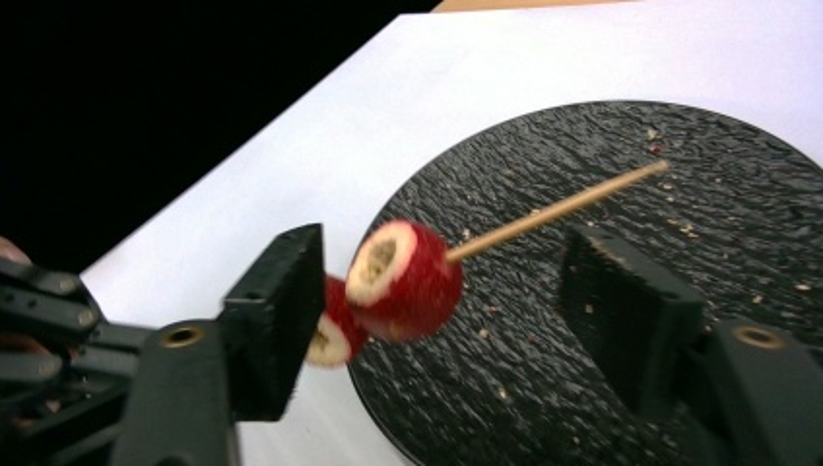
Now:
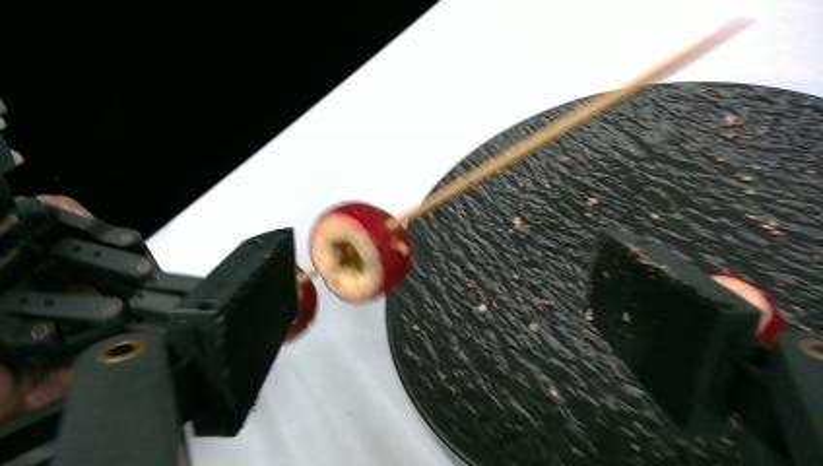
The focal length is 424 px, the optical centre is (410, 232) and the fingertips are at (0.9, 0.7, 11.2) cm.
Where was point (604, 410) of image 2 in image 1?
[548, 408]
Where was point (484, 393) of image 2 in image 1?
[437, 399]
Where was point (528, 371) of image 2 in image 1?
[479, 376]
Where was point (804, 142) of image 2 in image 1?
[712, 154]
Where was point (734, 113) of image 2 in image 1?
[655, 128]
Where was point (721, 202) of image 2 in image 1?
[646, 209]
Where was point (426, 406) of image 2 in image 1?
[381, 416]
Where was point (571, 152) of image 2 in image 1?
[515, 166]
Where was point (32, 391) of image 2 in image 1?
out of view
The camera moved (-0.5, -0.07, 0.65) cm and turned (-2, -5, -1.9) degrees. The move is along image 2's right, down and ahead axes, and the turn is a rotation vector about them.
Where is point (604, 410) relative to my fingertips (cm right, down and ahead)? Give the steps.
Match in image 1: (548, 408)
Lens distortion: small
With the camera's turn undone = (548, 408) rotated by (2, 5, 1.9) degrees = (582, 401)
Parallax in x = 582 - 604 = -22 px
Pixels from centre = 582 - 410 = 172 px
Depth = (focal length * move right - pixels from centre * move ahead) / parallax = (424 * (-0.5) - 172 * 0.65) / (-22) = (-212 - 111.8) / (-22) = -323.8 / (-22) = 14.7 cm
Right of the camera = (x - centre x) * depth / focal length = (604 - 410) * 14.7 / 424 = 6.7 cm
Down from the camera = (y - centre y) * depth / focal length = (410 - 232) * 14.7 / 424 = 6.2 cm
From the fingertips = (right, down, depth) - fingertips = (6.7, 6.2, 14.7) - (0.9, 0.7, 11.2) = (5.8, 5.5, 3.5) cm
Between the fingers? no
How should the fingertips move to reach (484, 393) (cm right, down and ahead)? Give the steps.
Match in image 1: (437, 399)
Lens distortion: small
With the camera's turn undone = (437, 399) rotated by (2, 5, 1.9) degrees = (469, 385)
Parallax in x = 469 - 484 = -15 px
Pixels from centre = 469 - 410 = 59 px
Depth = (focal length * move right - pixels from centre * move ahead) / parallax = (424 * (-0.5) - 59 * 0.65) / (-15) = (-212 - 38.35) / (-15) = -250.35 / (-15) = 16.7 cm
Right of the camera = (x - centre x) * depth / focal length = (484 - 410) * 16.7 / 424 = 2.9 cm
Down from the camera = (y - centre y) * depth / focal length = (393 - 232) * 16.7 / 424 = 6.3 cm
From the fingertips = (right, down, depth) - fingertips = (2.9, 6.3, 16.7) - (0.9, 0.7, 11.2) = (2.0, 5.6, 5.5) cm
Between the fingers? no
